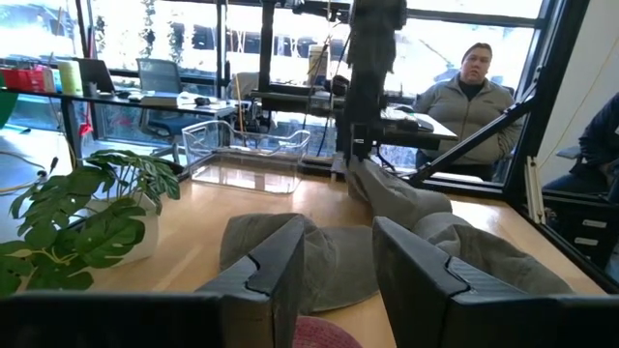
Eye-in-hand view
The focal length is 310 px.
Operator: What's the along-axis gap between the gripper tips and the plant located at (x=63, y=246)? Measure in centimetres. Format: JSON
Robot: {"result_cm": 17.2}
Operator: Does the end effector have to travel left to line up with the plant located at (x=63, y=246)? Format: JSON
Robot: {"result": true}
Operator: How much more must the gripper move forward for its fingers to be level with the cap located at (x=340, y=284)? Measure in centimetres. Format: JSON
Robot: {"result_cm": 19.9}
